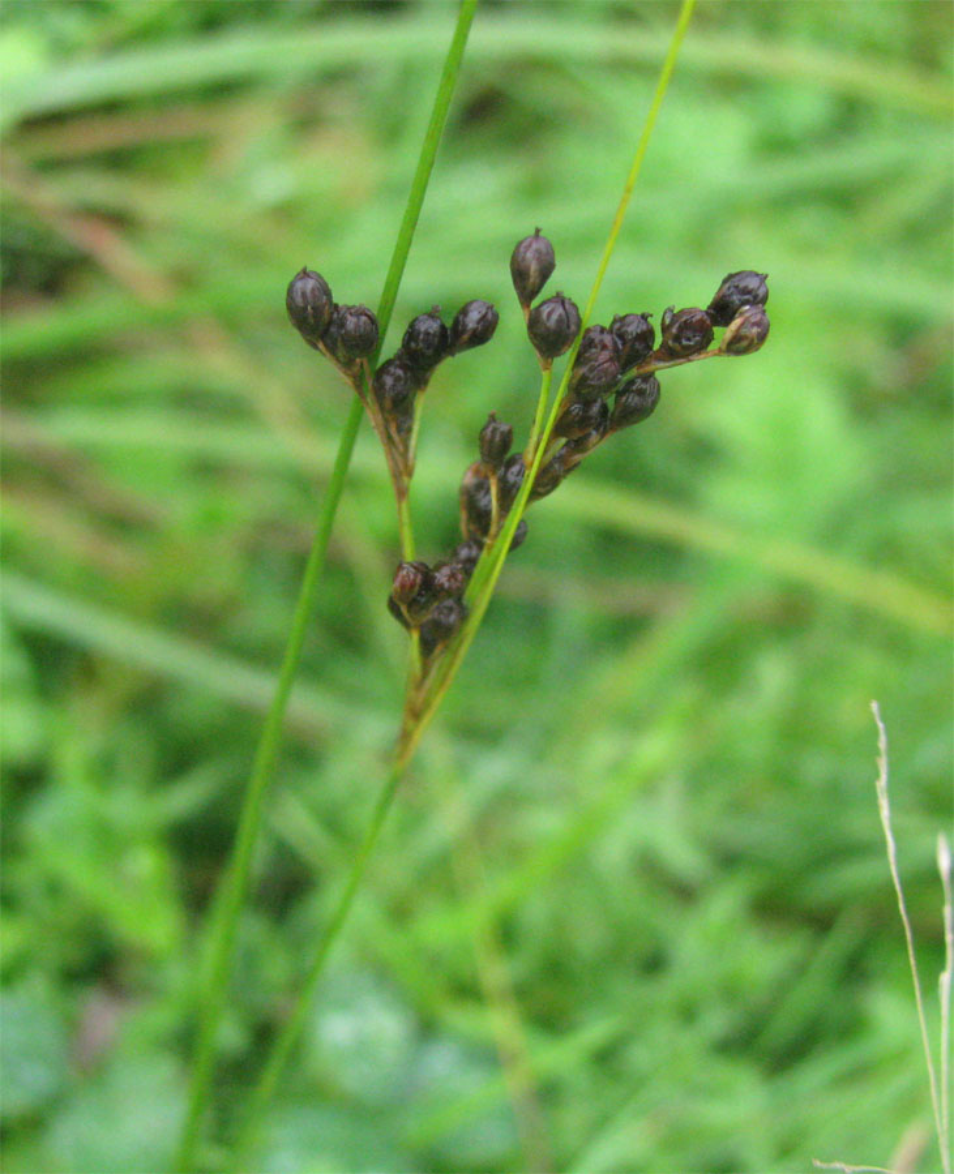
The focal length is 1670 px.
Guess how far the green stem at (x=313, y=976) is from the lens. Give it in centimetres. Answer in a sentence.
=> Seen from the camera, the green stem at (x=313, y=976) lies at a depth of 8 cm.
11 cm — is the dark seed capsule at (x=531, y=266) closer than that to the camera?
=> yes
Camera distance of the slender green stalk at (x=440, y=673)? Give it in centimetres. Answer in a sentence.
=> The slender green stalk at (x=440, y=673) lies at roughly 8 cm from the camera.
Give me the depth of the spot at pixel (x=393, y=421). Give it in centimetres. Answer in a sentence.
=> The spot at pixel (x=393, y=421) lies at roughly 7 cm from the camera.
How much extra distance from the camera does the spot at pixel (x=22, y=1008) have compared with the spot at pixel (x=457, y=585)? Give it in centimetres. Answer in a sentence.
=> The depth gap between the spot at pixel (x=457, y=585) and the farther spot at pixel (x=22, y=1008) is 3 cm.
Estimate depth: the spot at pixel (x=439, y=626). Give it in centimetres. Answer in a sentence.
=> Relative to the camera, the spot at pixel (x=439, y=626) sits at a depth of 7 cm.
